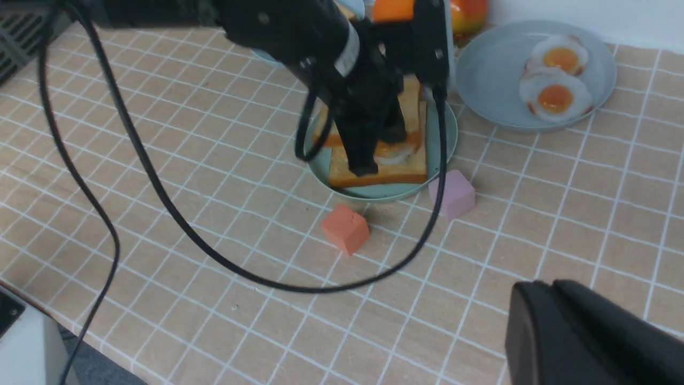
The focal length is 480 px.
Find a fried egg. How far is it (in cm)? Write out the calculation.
Location: (557, 98)
Opposite edges: (525, 103), (584, 84)
Size in pixels = sqrt((584 - 525)^2 + (103 - 84)^2) = 62 px
True size: about 7.1 cm
Distance from the camera = focal length * true size / size in pixels = 480 * 7.1 / 62 = 55.0 cm
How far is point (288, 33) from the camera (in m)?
0.328
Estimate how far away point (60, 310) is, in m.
0.563
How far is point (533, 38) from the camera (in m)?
0.645
